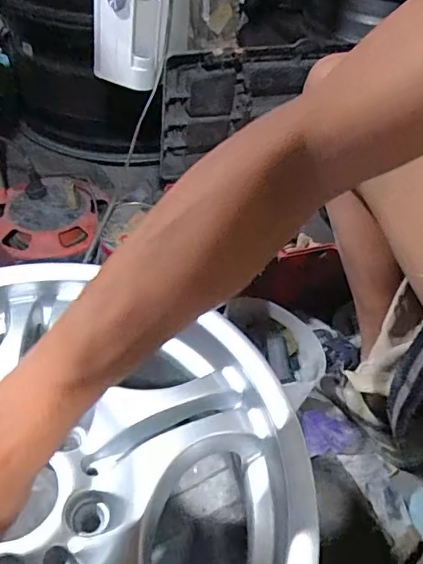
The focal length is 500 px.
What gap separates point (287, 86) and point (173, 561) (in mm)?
631

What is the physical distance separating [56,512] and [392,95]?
1.261 ft

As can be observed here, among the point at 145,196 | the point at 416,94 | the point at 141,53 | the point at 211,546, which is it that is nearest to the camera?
the point at 416,94

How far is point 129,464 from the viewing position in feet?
1.409

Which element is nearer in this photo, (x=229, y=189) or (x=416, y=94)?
(x=416, y=94)

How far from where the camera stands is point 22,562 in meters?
0.395

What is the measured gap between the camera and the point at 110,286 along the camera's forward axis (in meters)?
0.297

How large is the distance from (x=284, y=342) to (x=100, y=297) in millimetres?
457

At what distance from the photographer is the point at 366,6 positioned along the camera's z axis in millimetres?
1093

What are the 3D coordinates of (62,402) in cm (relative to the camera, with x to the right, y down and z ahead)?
(-8.3, 6.6, 28.7)

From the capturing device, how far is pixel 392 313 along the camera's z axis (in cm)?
57.9

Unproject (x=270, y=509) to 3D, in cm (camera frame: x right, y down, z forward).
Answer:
(4.9, 18.6, 43.2)

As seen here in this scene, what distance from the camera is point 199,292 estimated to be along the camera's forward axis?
308mm

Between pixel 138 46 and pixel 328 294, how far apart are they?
49.2cm

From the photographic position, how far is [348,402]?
2.161ft

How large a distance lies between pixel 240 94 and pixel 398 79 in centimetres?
50.6

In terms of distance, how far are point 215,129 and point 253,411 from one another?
0.437 metres

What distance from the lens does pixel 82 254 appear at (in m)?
0.752

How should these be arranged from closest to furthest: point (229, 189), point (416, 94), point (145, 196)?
point (416, 94) < point (229, 189) < point (145, 196)

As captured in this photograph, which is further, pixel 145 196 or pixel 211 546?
pixel 145 196

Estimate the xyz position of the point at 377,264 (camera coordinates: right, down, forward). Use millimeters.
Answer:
(197, -21, 588)

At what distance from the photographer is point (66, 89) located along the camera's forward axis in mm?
931

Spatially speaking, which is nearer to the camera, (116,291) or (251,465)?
(116,291)
